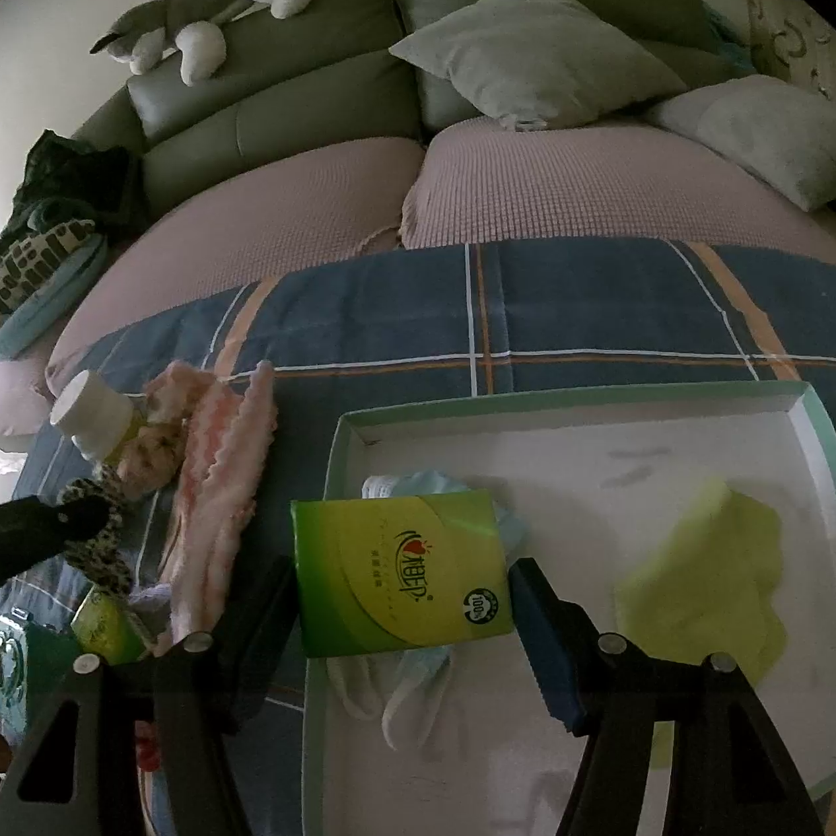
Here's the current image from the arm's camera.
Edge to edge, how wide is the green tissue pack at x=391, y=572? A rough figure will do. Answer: It's about 2 inches across.
